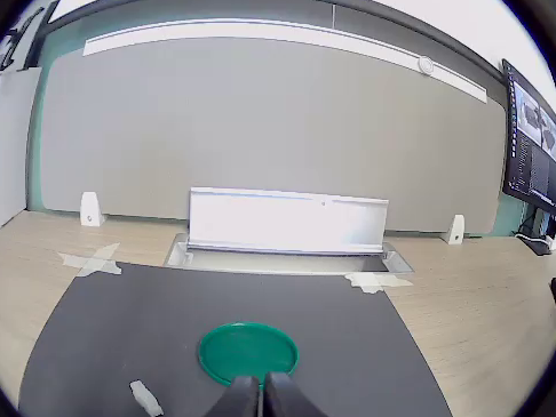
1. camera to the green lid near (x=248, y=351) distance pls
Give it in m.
The green lid near (x=248, y=351) has a depth from the camera of 0.26 m.
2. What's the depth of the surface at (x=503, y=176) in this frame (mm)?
From where the picture was taken, the surface at (x=503, y=176) is about 544 mm away.
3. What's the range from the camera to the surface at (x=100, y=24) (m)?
Looking through the camera, the surface at (x=100, y=24) is about 0.40 m away.
